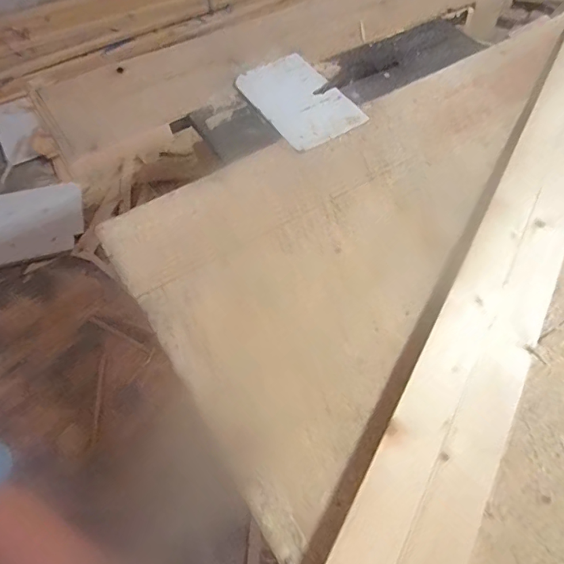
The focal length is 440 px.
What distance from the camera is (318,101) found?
855 mm

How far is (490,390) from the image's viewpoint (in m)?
0.541

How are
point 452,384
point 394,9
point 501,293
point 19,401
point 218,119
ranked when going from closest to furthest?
point 452,384, point 501,293, point 218,119, point 394,9, point 19,401

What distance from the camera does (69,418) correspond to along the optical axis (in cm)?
138.3

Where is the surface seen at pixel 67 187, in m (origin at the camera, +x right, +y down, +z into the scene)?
(-0.867, -0.379, 1.778)

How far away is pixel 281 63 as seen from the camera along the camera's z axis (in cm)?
90.4

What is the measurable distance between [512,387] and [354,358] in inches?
7.77

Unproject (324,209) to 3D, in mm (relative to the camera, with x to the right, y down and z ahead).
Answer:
(70, -120, 734)

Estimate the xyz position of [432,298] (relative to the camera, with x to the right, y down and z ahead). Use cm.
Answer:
(22.1, 2.5, 64.8)

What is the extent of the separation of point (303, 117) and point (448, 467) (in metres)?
0.639

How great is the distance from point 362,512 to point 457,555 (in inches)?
3.95

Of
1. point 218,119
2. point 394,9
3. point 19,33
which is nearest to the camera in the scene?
point 218,119

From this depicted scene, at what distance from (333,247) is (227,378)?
0.263 meters

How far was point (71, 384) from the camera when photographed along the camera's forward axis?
143.4 centimetres

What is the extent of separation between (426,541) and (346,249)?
1.329ft

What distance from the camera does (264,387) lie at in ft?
1.960

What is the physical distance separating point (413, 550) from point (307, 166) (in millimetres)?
591

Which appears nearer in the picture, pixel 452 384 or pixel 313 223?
pixel 452 384

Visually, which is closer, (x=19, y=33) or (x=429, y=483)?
(x=429, y=483)

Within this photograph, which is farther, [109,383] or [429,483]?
[109,383]

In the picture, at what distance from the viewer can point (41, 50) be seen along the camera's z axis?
89.55 inches

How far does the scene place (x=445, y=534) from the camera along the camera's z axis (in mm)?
461

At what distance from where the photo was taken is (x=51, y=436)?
1.353 m
